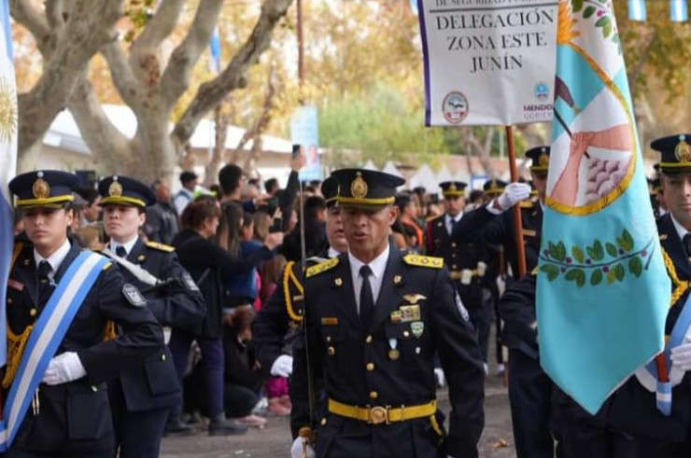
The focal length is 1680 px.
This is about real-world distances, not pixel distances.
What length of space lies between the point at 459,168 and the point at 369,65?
10330 millimetres

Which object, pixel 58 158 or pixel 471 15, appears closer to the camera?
pixel 471 15

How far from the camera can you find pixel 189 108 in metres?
21.9

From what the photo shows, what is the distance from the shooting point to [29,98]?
16119mm

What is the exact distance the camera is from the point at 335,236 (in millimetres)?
8520

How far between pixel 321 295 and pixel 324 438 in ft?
2.07

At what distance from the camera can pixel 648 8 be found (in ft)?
129

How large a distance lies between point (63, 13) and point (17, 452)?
10.6 meters

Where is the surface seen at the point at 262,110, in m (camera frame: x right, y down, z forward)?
(-2.20, -3.16, 44.74)

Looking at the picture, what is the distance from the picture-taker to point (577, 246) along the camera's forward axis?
663cm

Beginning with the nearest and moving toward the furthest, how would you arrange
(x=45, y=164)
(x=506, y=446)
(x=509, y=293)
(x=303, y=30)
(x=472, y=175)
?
(x=509, y=293), (x=506, y=446), (x=45, y=164), (x=472, y=175), (x=303, y=30)

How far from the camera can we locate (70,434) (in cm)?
738

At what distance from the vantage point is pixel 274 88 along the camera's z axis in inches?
1896

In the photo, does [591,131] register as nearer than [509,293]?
Yes

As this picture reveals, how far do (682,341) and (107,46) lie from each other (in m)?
15.3

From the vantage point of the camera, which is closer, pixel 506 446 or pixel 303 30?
pixel 506 446

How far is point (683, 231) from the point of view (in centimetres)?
711

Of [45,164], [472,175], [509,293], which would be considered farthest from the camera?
[472,175]

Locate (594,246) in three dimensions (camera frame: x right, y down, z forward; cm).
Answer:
(98, 7, 661)

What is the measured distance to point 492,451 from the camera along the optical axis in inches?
498

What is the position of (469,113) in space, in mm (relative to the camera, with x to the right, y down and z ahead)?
(668, -625, 9023)

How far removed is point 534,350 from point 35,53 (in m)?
52.0

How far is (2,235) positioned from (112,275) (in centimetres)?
52
